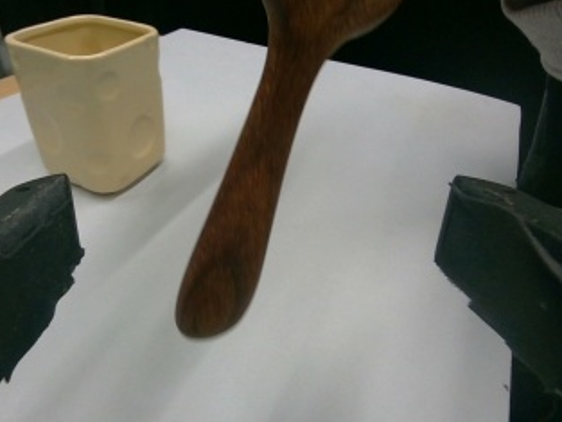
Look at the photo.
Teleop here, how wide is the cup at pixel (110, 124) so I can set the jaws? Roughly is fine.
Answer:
10 cm.
